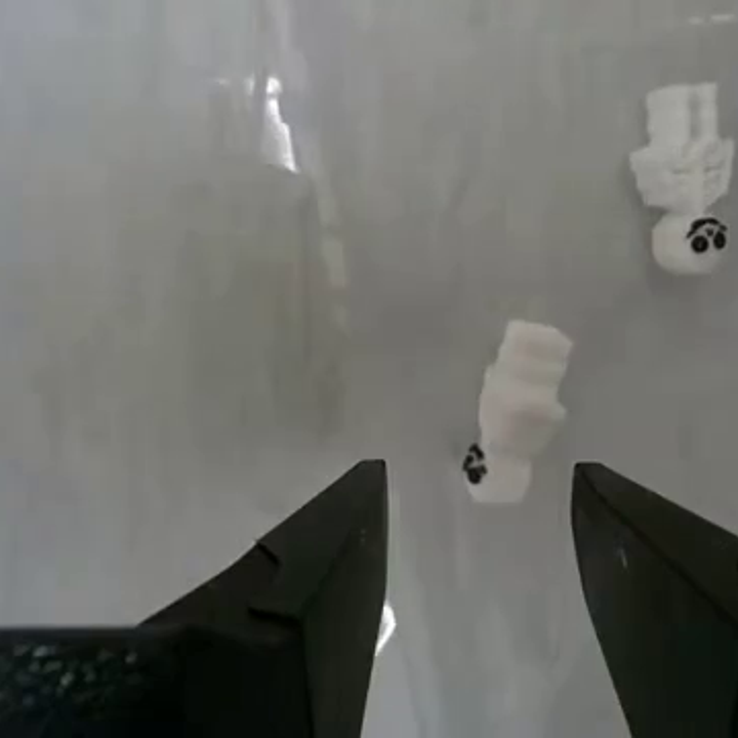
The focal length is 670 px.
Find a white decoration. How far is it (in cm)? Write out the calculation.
Position in the image: (683, 165)
Opposite edges: (681, 87), (681, 273)
Size in the image = 273 - 87 = 186 px
True size ≈ 3.5 cm
Depth = focal length × true size / size in the image = 670 × 3.5 / 186 = 12.6 cm
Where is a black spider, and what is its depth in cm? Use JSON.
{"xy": [706, 236], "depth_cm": 12.6}
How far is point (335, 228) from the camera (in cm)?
11.5
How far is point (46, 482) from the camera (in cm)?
11.0
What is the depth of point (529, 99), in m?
0.121
